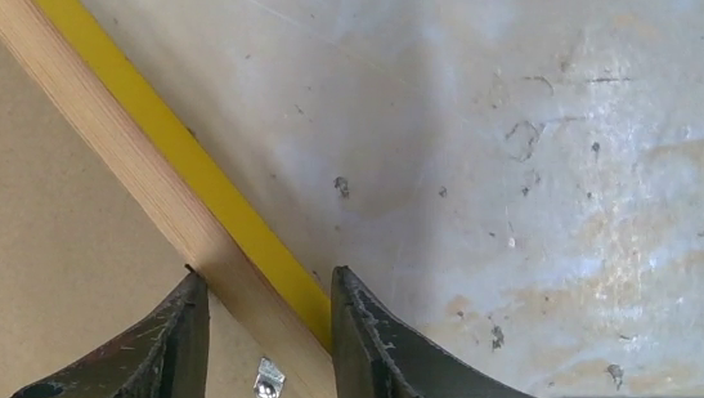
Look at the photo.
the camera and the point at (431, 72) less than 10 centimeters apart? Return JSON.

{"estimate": false}

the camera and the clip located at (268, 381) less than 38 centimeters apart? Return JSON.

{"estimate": true}

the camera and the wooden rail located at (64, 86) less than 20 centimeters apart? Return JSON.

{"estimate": true}

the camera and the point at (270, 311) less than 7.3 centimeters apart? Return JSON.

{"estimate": false}

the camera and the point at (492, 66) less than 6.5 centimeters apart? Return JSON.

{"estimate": false}

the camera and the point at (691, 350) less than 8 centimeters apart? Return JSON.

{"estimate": false}

